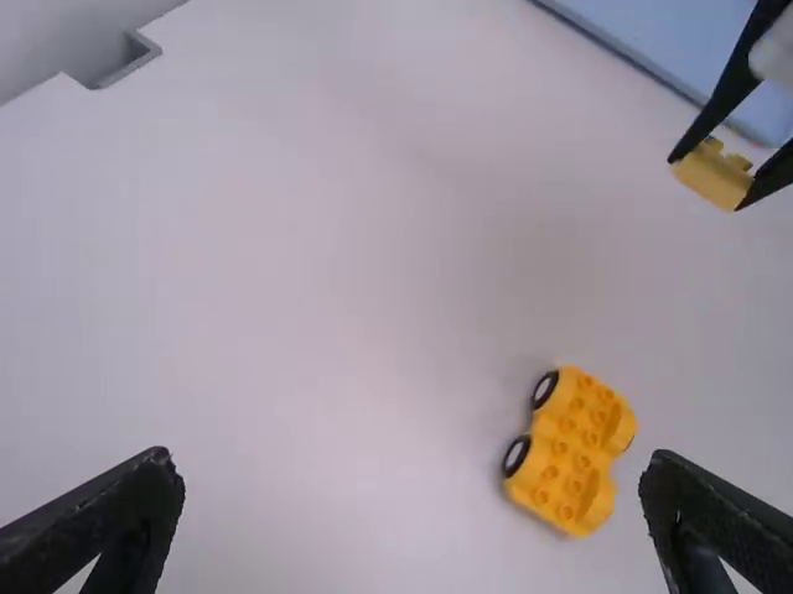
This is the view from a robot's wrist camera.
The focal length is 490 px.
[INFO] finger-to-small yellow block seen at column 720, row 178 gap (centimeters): 21.2
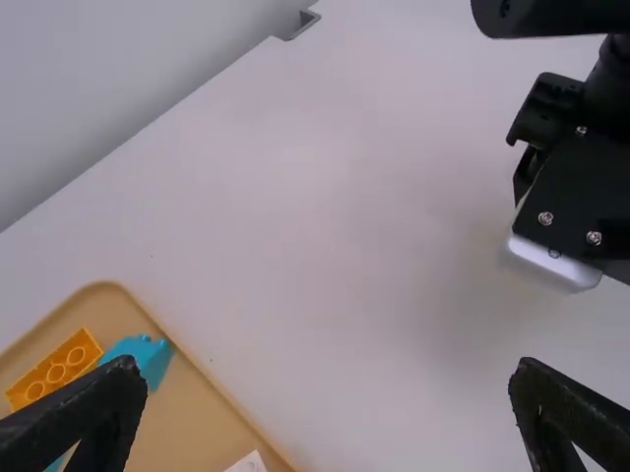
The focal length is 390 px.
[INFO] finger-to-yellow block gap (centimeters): 26.6
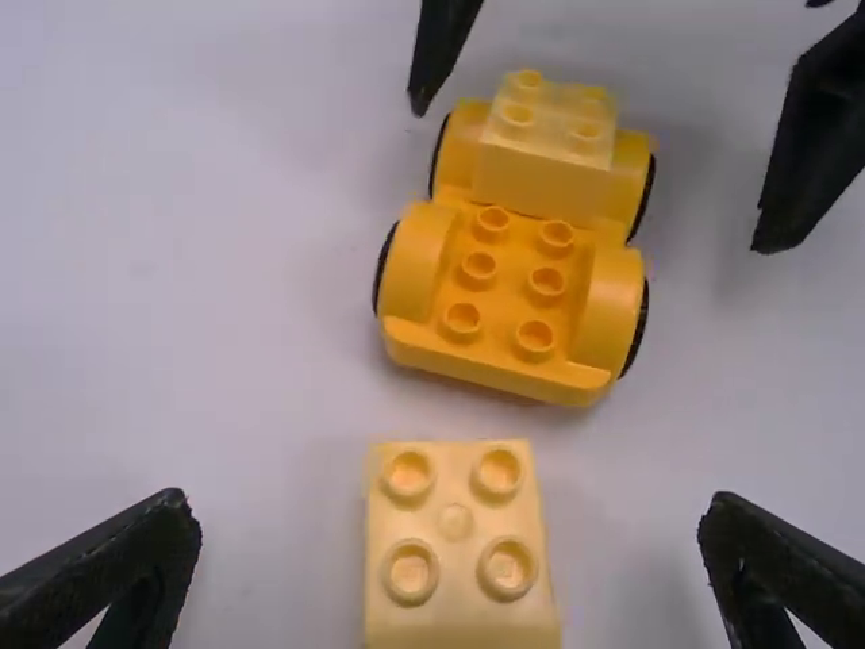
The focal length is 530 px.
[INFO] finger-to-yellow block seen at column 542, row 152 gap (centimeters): 8.6
